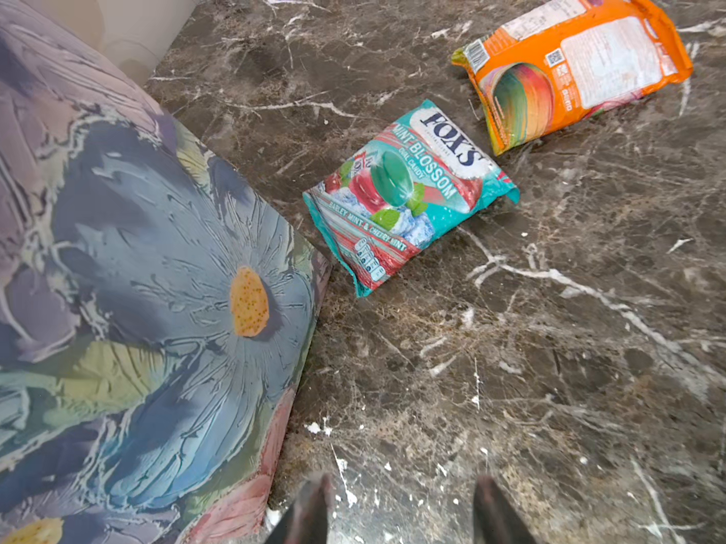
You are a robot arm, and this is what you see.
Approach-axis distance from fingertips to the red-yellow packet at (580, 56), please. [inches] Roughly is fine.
It's 10 in.

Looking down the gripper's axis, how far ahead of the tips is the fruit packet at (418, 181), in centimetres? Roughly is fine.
Approx. 23 cm.

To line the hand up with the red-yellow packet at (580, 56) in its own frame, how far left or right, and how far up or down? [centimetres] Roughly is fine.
You'd move 15 cm to the right and 13 cm up.

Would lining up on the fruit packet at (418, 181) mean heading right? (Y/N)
Y

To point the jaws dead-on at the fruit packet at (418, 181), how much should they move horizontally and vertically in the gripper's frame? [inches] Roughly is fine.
Aligning the claw with the fruit packet at (418, 181) in the tool frame takes 1 in to the right and 2 in up.

